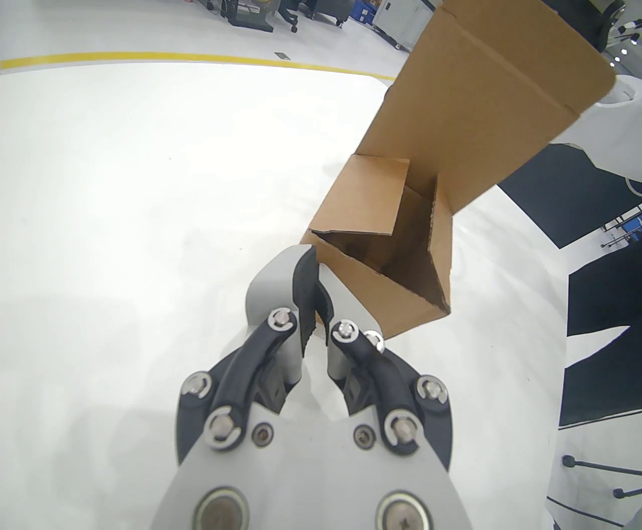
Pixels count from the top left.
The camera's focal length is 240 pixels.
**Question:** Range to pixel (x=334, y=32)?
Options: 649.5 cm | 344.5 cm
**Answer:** 344.5 cm

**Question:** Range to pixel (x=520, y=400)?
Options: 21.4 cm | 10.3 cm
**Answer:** 21.4 cm

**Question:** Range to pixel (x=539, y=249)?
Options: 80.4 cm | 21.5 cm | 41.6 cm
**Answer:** 41.6 cm

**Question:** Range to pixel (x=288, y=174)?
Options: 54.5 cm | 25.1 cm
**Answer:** 25.1 cm

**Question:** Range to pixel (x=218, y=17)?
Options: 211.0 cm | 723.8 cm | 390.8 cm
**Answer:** 211.0 cm

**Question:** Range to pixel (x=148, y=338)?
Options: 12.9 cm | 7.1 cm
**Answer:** 12.9 cm

